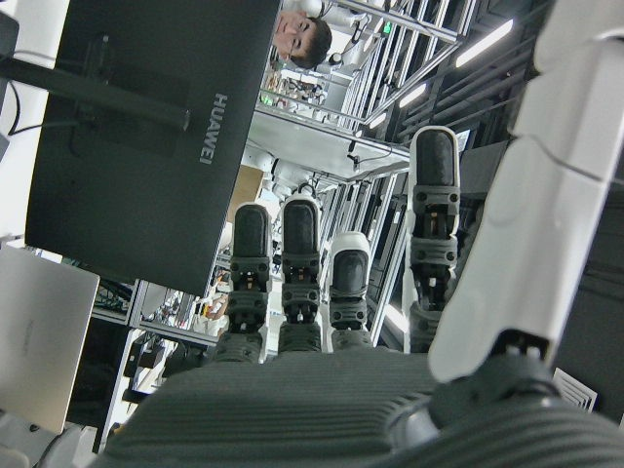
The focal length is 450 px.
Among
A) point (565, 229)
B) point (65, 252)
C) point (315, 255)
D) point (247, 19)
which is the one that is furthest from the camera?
point (65, 252)

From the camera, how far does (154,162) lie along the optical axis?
0.712 m

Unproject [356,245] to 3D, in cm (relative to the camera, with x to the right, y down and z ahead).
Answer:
(2.0, 0.4, 21.3)

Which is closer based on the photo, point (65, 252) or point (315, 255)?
point (315, 255)

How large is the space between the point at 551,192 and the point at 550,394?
0.035 metres

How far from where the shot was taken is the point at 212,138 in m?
0.705

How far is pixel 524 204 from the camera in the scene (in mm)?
84

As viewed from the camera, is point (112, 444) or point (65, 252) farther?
point (65, 252)

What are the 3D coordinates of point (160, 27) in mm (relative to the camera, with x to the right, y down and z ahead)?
(-235, -323, 695)

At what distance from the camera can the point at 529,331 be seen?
3.19 inches

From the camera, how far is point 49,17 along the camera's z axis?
27.46 inches

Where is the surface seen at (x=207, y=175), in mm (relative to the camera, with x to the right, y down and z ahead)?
(-167, -98, 712)

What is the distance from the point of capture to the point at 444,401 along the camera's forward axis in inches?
3.28

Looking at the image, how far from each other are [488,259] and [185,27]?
0.724 metres

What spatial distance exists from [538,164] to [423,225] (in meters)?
0.099

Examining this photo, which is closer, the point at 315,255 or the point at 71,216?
the point at 315,255

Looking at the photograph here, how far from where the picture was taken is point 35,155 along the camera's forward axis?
0.763 m

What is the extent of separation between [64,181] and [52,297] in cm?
25.2

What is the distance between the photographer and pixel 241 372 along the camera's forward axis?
107 millimetres

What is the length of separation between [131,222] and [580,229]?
0.732 meters

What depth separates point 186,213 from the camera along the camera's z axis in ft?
2.364

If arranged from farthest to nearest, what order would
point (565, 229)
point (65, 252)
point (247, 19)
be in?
point (65, 252)
point (247, 19)
point (565, 229)
